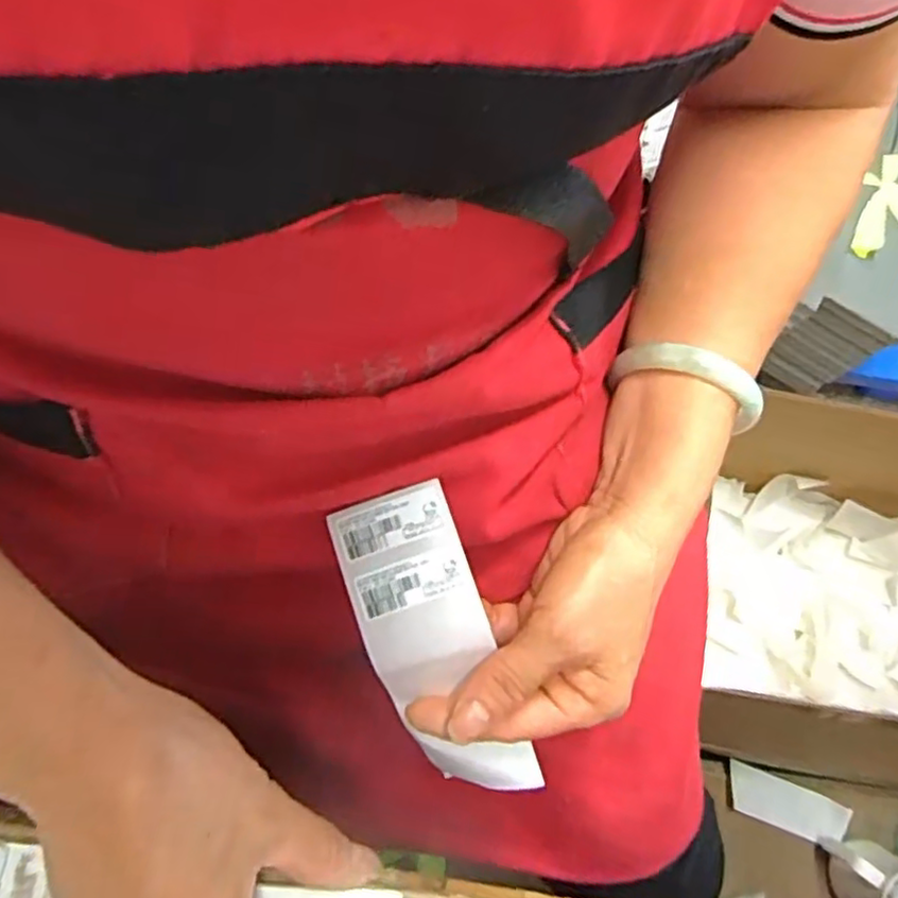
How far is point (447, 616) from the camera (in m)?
0.288
